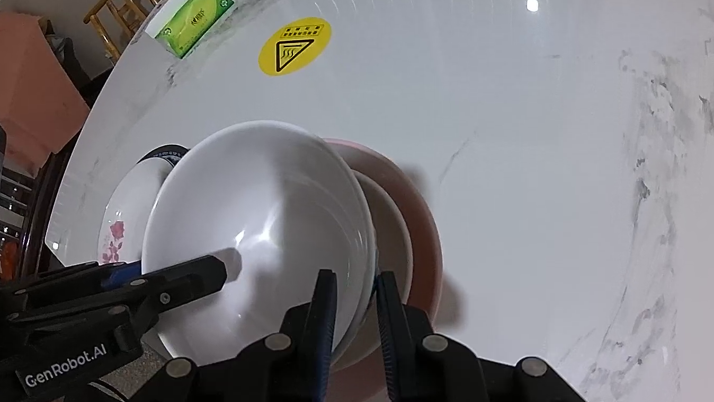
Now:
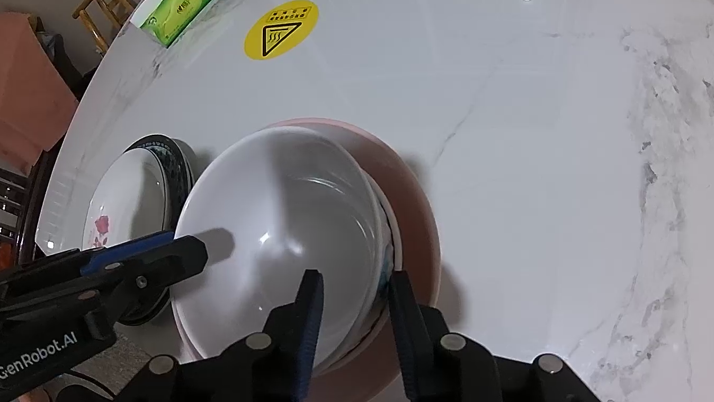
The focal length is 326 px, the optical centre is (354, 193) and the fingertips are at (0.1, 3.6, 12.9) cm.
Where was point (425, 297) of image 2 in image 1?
[426, 302]
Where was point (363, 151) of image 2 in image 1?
[373, 171]
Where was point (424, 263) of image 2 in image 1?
[425, 273]
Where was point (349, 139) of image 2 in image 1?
[357, 156]
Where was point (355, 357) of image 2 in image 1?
[363, 355]
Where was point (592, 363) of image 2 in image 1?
[583, 368]
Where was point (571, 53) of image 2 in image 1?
[572, 73]
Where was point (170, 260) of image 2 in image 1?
[191, 278]
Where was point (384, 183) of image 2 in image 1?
[392, 201]
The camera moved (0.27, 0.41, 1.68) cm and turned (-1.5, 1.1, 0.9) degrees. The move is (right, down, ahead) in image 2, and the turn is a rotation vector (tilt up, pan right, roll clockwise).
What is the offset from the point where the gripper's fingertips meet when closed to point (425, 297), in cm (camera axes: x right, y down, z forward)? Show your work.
In image 1: (426, 302)
Lens distortion: small
Without the rotation = (426, 302) rotated by (1.5, -1.1, -0.9) degrees = (421, 291)
Shift in y = 291 - 297 = -6 px, too small to triangulate
Depth by eye: about 12.3 cm
Right of the camera: about 2.9 cm
Down from the camera: about 4.1 cm
From the fingertips = (right, down, depth) - fingertips = (2.9, 4.1, 12.3) - (0.1, 3.6, 12.9) = (2.8, 0.5, -0.6) cm
Between the fingers? maybe
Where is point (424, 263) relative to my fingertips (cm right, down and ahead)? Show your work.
In image 1: (425, 273)
Lens distortion: small
Without the rotation = (425, 273) rotated by (1.5, -1.1, -0.9) degrees = (419, 263)
Shift in x = 419 - 424 = -5 px, too small to triangulate
Depth by eye: about 12.6 cm
Right of the camera = (x - centre x) * depth / focal length = (424 - 354) * 12.6 / 326 = 2.7 cm
Down from the camera = (y - centre y) * depth / focal length = (263 - 193) * 12.6 / 326 = 2.7 cm
From the fingertips = (right, down, depth) - fingertips = (2.7, 2.7, 12.6) - (0.1, 3.6, 12.9) = (2.6, -0.9, -0.3) cm
Between the fingers? maybe
